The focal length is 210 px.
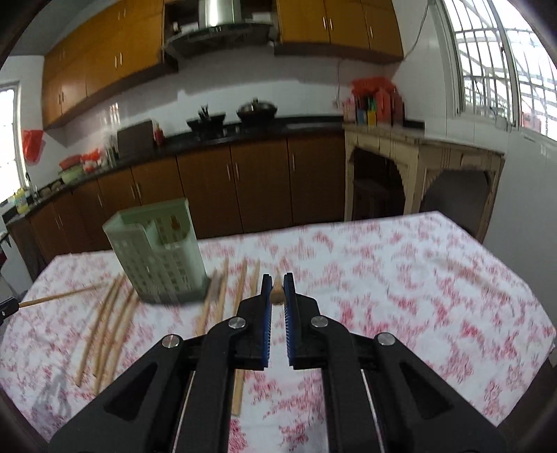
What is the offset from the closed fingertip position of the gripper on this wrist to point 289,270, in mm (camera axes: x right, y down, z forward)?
(18, 39, 231)

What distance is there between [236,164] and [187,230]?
116.4 cm

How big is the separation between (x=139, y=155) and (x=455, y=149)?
2018 millimetres

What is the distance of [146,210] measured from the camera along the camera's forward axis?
0.28 m

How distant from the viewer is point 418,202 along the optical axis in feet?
2.45

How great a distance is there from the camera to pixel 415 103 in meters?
1.36

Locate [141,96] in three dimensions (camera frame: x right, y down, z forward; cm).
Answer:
(-131.2, -123.9, 146.0)

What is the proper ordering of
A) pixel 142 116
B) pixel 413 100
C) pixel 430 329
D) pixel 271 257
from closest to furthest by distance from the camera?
pixel 430 329 → pixel 271 257 → pixel 413 100 → pixel 142 116

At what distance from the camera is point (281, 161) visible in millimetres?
1410

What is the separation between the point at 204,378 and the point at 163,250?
0.803ft

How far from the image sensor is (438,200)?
117.0 cm

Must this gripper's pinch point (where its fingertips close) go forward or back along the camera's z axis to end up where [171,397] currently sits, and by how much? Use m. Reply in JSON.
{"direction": "back", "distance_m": 0.088}

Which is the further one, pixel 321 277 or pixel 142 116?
pixel 142 116

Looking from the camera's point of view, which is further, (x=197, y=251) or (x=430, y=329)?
(x=197, y=251)

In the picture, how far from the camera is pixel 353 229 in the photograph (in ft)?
1.52

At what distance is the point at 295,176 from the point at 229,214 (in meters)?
0.55

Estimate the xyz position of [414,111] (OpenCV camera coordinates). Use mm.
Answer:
(1195, -1008, 1403)

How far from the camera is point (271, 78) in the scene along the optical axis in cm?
158.8

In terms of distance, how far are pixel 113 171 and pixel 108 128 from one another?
827 millimetres

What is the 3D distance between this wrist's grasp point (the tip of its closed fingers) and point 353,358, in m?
0.08

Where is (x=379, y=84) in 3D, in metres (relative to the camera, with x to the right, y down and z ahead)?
(0.923, -1.293, 1.477)

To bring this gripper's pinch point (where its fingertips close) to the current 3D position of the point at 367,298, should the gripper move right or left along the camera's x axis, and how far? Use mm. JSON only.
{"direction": "right", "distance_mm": 130}

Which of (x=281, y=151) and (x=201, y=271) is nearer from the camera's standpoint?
(x=201, y=271)

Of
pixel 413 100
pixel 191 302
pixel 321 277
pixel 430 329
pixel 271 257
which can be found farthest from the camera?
pixel 413 100

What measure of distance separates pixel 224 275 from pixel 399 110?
77.66 inches

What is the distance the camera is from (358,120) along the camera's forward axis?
169.4 cm

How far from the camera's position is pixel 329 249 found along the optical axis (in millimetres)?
406
